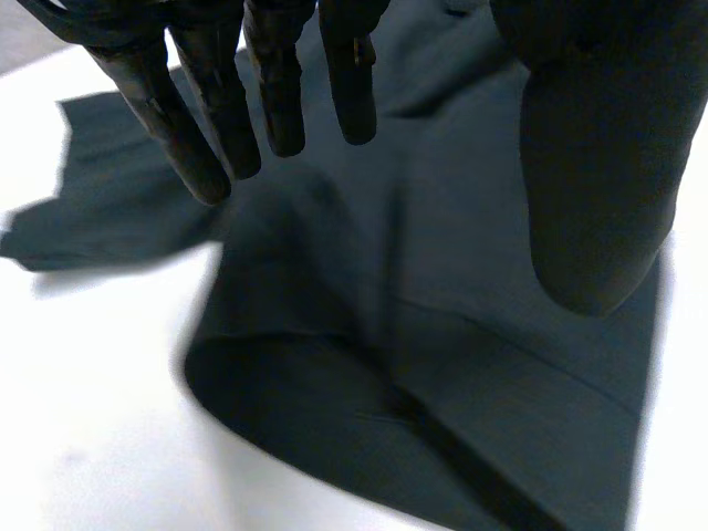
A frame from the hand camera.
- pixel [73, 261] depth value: 322 millimetres
